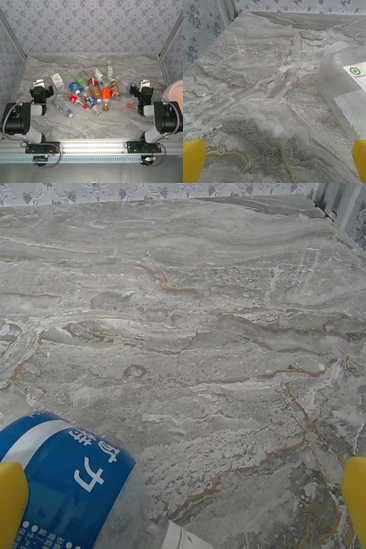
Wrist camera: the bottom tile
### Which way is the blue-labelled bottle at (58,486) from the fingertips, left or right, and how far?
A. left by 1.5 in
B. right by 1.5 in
A.

